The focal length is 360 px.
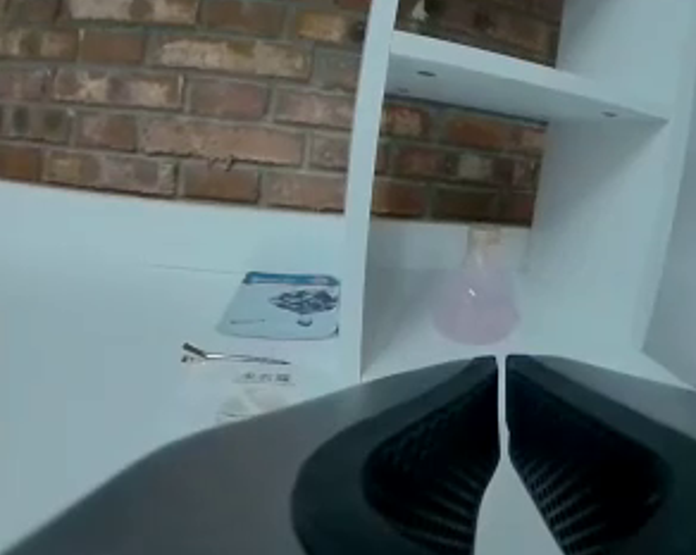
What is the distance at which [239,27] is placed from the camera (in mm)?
444

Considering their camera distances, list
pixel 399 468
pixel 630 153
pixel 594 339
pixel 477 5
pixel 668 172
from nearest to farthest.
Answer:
pixel 399 468
pixel 668 172
pixel 630 153
pixel 594 339
pixel 477 5

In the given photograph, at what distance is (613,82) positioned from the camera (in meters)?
0.272

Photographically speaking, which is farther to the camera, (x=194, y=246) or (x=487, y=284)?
(x=194, y=246)

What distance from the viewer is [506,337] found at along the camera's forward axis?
329mm

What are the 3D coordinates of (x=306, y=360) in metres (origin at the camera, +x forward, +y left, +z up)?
(0.319, 0.035, -0.069)

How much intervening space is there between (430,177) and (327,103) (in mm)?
186

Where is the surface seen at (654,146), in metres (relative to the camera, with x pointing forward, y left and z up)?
(0.228, -0.271, 0.111)

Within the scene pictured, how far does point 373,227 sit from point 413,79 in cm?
21.7

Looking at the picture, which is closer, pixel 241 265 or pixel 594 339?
pixel 594 339

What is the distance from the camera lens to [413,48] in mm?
194

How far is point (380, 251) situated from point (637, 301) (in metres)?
0.316

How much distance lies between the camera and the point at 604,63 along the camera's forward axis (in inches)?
11.11

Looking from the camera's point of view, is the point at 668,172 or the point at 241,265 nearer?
the point at 668,172

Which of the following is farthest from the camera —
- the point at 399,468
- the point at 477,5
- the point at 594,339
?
the point at 477,5

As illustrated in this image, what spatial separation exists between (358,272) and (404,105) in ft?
1.117

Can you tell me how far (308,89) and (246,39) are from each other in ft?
0.370

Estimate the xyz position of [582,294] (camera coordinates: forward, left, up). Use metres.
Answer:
(0.358, -0.263, -0.031)

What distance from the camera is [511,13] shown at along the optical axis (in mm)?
418

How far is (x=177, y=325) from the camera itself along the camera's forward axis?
0.361 metres

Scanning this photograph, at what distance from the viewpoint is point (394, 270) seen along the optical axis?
1.587 ft

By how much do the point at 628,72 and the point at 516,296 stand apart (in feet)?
0.974

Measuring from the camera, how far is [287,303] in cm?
41.3
